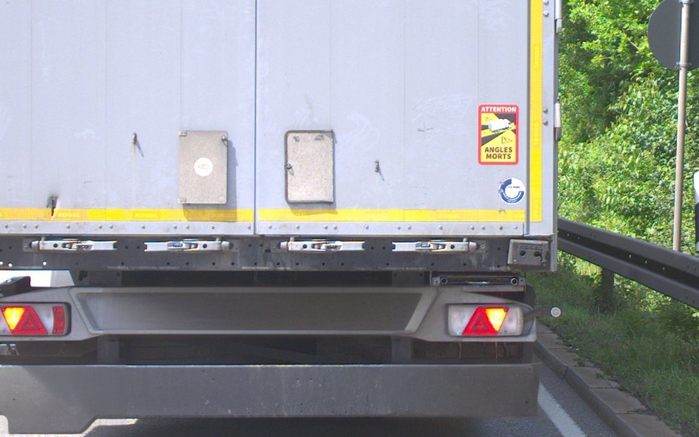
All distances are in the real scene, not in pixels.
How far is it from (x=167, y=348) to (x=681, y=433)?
8.55ft

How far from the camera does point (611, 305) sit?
15.0 m

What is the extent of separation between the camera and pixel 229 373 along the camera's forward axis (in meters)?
8.85

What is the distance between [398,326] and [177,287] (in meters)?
2.33

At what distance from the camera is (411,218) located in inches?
298

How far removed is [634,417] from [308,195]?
8.97 feet

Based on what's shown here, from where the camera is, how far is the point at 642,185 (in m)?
23.7

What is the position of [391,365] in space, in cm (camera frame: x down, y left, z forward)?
(70, -20, 875)

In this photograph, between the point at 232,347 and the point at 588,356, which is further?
the point at 588,356

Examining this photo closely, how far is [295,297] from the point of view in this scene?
463 inches

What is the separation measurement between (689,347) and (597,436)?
2896mm

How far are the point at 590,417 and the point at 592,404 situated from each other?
1.32 feet

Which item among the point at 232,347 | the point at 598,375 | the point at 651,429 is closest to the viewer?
the point at 232,347

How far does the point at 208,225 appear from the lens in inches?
296

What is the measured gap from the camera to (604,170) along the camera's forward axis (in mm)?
27107

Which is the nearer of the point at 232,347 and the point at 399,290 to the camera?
the point at 232,347

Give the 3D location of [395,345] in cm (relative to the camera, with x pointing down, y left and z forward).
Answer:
(57, -21, 819)

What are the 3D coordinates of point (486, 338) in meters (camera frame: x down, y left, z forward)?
(0.51, -0.58, 7.71)

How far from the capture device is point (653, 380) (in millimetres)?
10802

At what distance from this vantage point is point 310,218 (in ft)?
24.6

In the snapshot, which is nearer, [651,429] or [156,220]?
[156,220]

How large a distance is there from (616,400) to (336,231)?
336 centimetres

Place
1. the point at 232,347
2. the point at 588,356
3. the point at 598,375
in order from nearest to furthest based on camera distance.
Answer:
the point at 232,347 → the point at 598,375 → the point at 588,356
